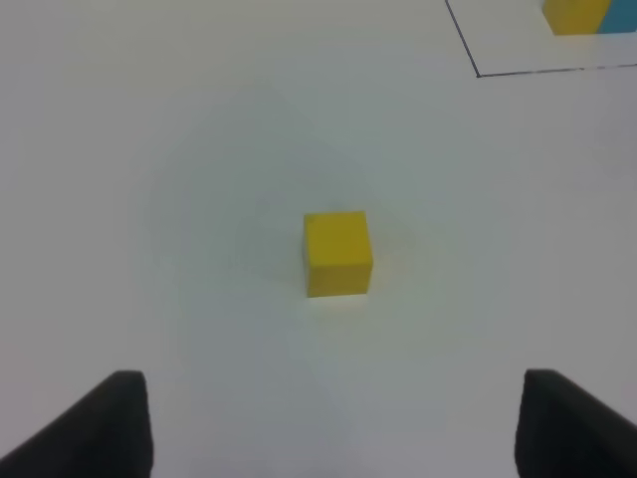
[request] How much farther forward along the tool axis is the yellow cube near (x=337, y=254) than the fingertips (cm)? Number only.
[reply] 22.8
